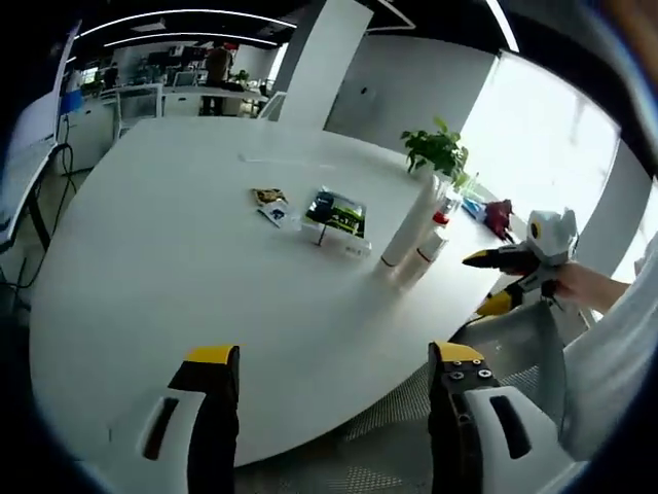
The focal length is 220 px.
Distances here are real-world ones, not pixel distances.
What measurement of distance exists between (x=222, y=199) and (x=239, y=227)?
90mm

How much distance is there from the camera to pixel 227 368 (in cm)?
7.6

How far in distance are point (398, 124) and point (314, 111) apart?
1.186 m

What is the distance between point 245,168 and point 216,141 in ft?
0.761

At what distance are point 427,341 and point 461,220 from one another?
0.739 m

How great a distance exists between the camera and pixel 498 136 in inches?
65.13

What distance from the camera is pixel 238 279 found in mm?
251

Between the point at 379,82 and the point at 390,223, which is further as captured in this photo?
the point at 379,82

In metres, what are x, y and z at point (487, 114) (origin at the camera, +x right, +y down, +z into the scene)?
(1.766, -1.509, 1.663)

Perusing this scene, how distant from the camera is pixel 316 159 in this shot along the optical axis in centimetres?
69.5

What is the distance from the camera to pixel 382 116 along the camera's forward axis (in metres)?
2.740

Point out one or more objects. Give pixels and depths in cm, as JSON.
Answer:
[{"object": "white tube", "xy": [404, 228], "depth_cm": 29.3}, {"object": "white round table", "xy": [165, 268], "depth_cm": 21.4}, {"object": "green-and-black sachet pack", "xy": [339, 217], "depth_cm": 43.9}, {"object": "potted plant", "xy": [437, 152], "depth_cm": 88.4}, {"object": "red-collared bottle", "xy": [433, 239], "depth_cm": 27.0}]

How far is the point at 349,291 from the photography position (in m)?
0.302

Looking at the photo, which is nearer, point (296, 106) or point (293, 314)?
point (293, 314)

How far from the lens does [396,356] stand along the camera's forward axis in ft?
0.799

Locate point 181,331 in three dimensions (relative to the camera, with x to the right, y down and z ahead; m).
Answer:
(-0.157, 0.088, 0.172)

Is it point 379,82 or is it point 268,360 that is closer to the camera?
point 268,360

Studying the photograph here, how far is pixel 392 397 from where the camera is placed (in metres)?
0.204
